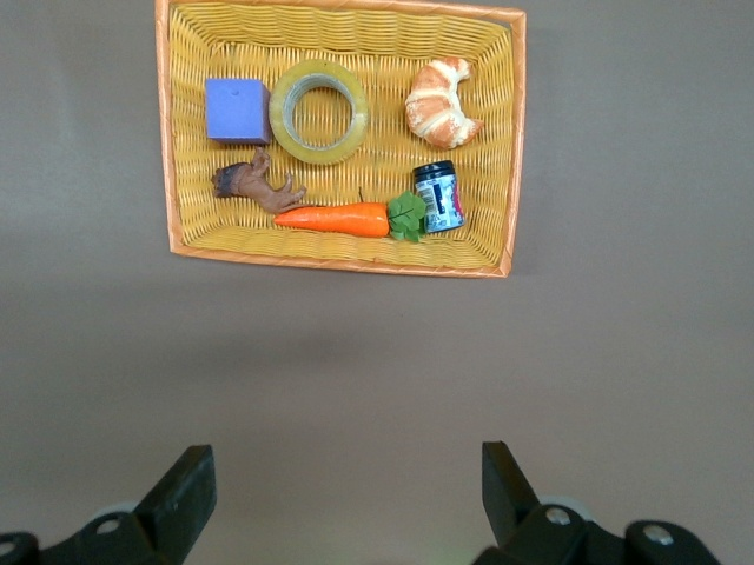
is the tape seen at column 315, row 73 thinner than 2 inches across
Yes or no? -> no
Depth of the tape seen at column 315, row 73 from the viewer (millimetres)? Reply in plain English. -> From the lens, the tape seen at column 315, row 73 is about 504 millimetres away.
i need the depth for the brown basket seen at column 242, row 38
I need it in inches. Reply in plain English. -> The camera is separated from the brown basket seen at column 242, row 38 by 20.8 inches.
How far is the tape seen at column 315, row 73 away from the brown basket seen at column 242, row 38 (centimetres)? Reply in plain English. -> Going straight from the tape seen at column 315, row 73 to the brown basket seen at column 242, row 38 covers 10.7 centimetres.
